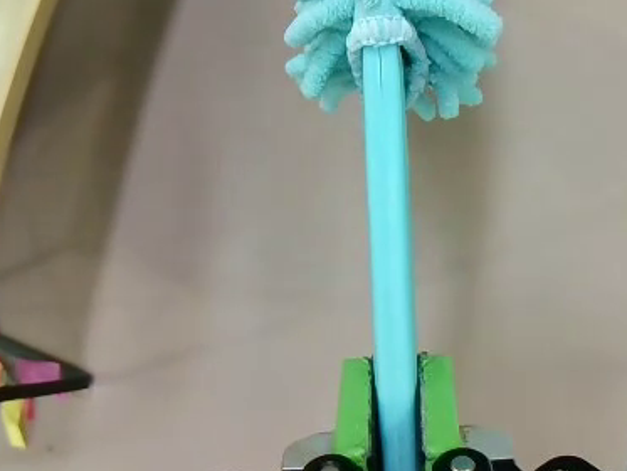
Question: What depth would a depth sensor at the camera report for the surface at <300, 261>? (in cm)
Answer: 43

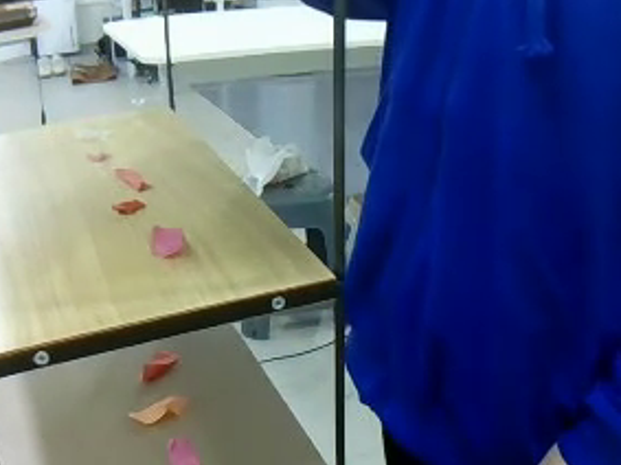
Question: What depth would a depth sensor at the camera report for the surface at <472, 97>? (in cm)
Answer: 54

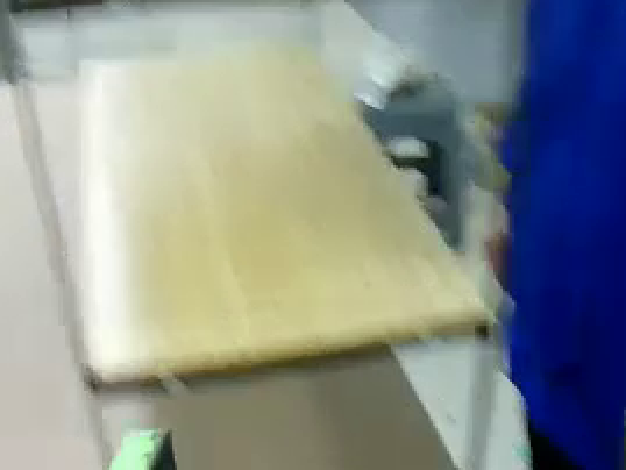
Question: What depth would a depth sensor at the camera report for the surface at <401, 89>? (in cm)
Answer: 225

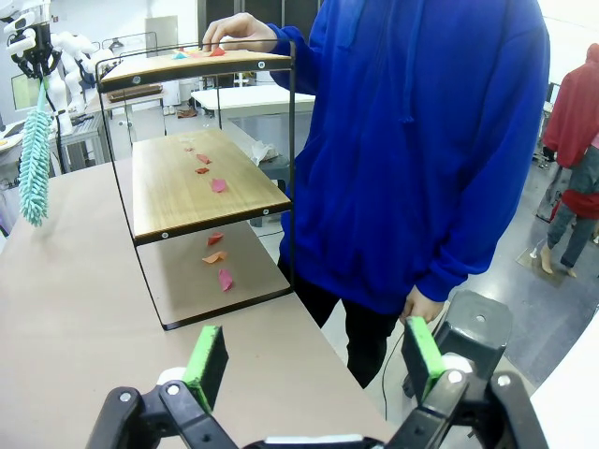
Question: What depth would a depth sensor at the camera report for the surface at <100, 207>? (in cm)
Answer: 74

